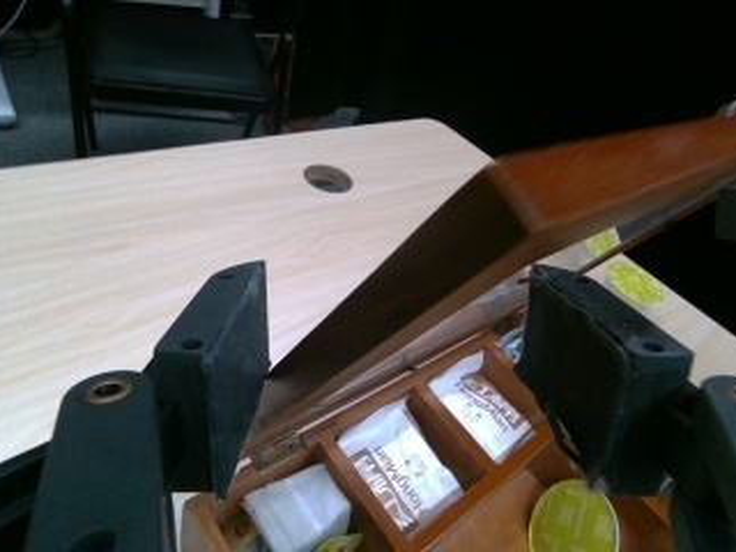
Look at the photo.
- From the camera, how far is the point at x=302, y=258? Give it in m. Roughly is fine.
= 0.40
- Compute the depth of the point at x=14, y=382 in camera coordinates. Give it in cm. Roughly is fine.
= 26
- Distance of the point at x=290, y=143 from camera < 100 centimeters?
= yes
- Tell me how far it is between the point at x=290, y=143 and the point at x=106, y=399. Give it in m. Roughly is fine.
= 0.49
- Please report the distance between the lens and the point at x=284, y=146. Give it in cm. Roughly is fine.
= 52
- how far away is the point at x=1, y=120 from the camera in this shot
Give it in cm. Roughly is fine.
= 136
